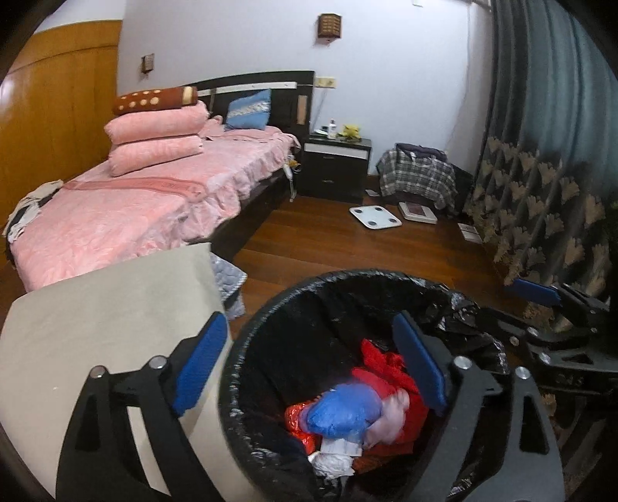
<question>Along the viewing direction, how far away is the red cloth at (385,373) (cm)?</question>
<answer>About 31.7 cm</answer>
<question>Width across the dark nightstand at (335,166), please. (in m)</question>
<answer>About 0.486 m</answer>
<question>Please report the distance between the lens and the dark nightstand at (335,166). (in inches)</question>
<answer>About 64.5 in</answer>
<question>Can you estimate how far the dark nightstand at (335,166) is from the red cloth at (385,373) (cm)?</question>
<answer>About 155.3 cm</answer>
